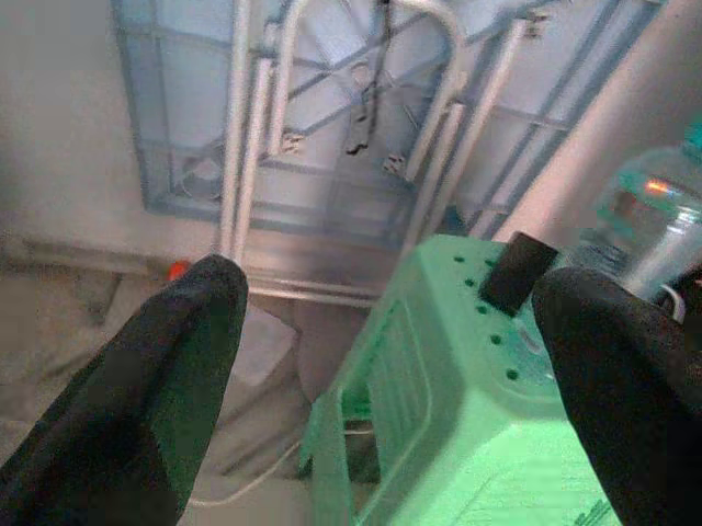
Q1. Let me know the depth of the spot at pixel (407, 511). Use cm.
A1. About 43.5 centimetres from the camera.

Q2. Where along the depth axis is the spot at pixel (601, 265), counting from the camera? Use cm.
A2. Somewhere near 33.4 centimetres.

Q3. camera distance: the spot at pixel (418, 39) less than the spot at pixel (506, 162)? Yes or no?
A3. yes

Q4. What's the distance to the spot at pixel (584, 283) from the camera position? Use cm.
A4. Roughly 8.8 centimetres.

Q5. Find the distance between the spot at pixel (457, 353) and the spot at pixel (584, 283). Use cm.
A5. That's roughly 33.3 centimetres.

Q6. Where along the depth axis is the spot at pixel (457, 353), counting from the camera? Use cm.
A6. The spot at pixel (457, 353) sits about 40.7 centimetres away.

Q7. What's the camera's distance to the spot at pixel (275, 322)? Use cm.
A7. That's 114.7 centimetres.

